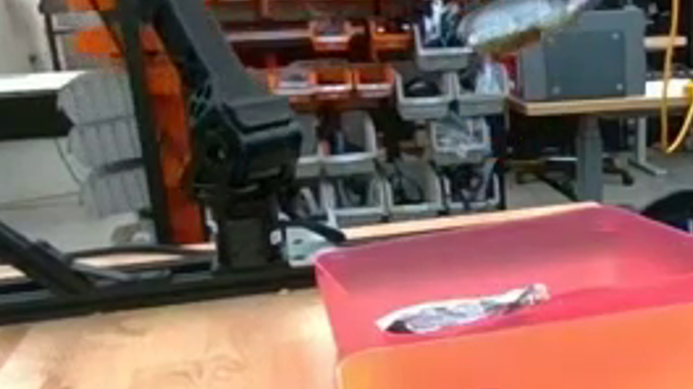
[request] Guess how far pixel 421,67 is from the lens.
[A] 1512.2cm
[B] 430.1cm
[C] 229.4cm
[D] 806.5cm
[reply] C
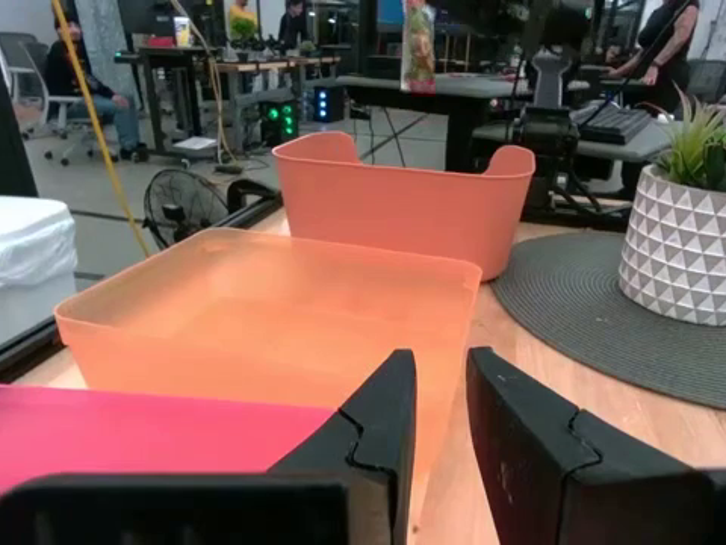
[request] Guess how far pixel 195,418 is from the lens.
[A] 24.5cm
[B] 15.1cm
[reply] A
